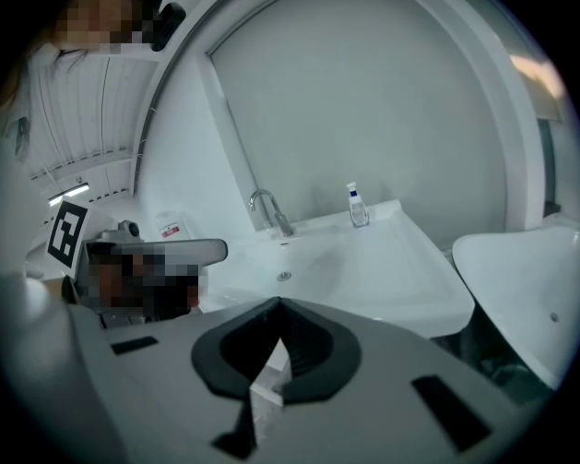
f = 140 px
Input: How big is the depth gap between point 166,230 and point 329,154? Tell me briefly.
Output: 51.8 centimetres behind.
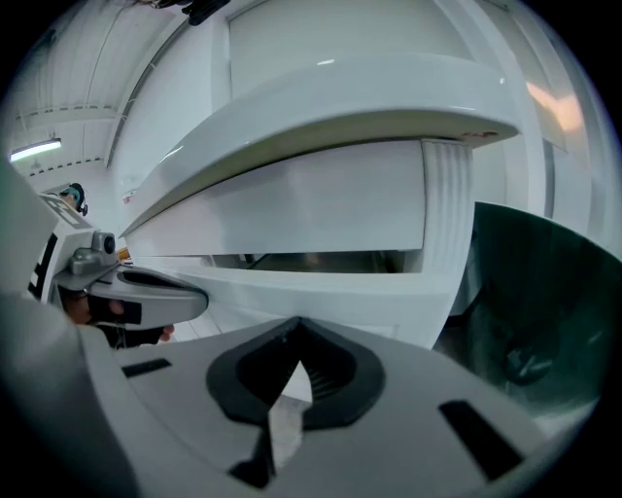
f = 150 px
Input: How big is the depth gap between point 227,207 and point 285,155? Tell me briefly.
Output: 4.1 centimetres behind.
